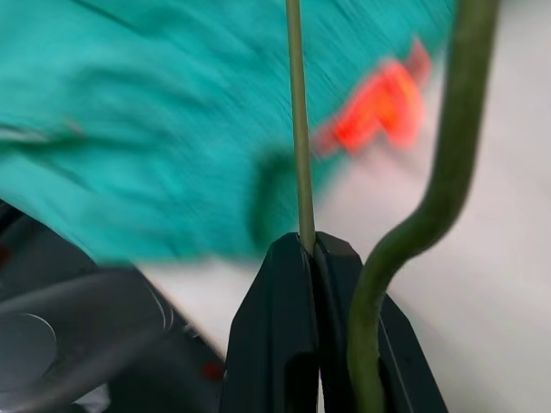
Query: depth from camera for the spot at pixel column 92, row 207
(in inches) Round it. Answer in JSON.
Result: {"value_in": 6}
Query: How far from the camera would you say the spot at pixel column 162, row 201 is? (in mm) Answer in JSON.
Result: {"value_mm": 143}
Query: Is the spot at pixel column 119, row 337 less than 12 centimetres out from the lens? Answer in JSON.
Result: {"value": false}
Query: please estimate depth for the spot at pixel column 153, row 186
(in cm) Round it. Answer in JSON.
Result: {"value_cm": 14}
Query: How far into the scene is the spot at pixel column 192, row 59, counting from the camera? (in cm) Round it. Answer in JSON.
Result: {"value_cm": 14}
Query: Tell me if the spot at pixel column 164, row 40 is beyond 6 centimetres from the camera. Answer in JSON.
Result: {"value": true}
